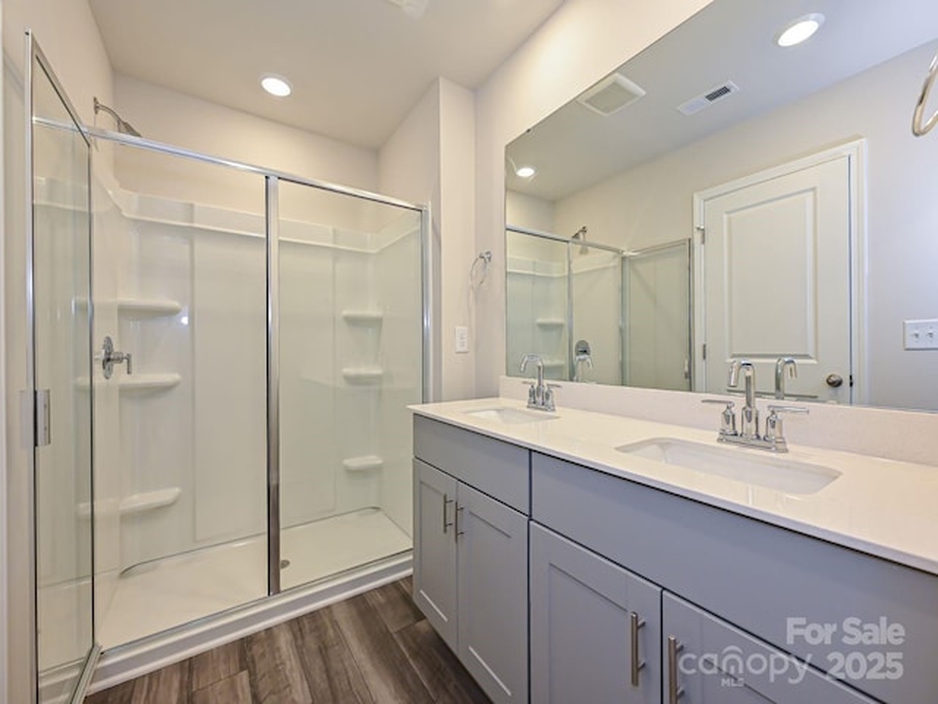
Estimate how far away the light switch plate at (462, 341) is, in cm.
209.6
